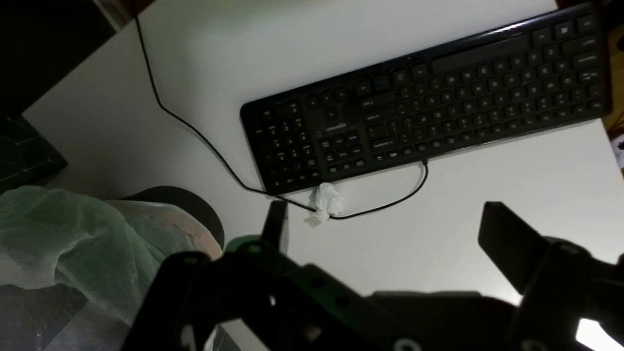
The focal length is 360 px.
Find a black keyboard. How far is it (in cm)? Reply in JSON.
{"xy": [510, 82], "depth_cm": 43.3}
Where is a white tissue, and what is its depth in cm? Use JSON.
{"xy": [328, 199], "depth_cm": 50.0}
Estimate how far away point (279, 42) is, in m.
0.456
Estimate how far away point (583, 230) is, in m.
0.518
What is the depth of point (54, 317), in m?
0.467
